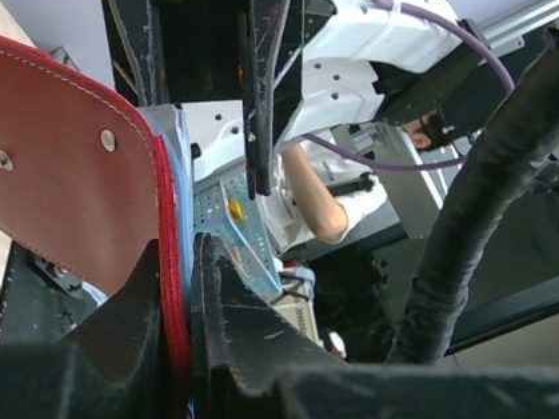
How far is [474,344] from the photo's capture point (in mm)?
4476

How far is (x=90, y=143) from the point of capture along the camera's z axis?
0.153 metres

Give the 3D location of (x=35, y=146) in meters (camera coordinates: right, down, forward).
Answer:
(-0.074, -0.019, 0.164)

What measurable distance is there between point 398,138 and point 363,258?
12.135 feet

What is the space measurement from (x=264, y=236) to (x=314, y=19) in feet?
2.519

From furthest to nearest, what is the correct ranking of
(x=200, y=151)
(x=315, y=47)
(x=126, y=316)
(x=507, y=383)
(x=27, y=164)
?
(x=200, y=151) > (x=315, y=47) > (x=27, y=164) > (x=126, y=316) > (x=507, y=383)

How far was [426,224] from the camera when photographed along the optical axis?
3.836ft

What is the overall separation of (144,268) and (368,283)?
4718mm

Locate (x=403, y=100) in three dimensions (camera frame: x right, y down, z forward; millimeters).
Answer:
(113, -102, 557)

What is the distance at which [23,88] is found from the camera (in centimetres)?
15.3

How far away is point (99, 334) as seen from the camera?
0.084 meters

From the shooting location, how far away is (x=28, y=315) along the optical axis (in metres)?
0.438

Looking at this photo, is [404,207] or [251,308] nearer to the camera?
[251,308]

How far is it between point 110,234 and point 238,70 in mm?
105

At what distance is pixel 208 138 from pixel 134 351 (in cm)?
44.2

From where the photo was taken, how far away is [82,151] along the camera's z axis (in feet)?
0.515

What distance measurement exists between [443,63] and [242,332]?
48.5 cm

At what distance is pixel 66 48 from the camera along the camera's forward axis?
0.758m

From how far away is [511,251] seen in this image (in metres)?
4.689

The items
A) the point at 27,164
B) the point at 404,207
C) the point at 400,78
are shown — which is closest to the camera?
the point at 27,164

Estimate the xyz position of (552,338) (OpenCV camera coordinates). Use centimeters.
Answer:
(189.1, 89.7, 445.0)

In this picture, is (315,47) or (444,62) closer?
(315,47)

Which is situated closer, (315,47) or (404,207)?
(315,47)
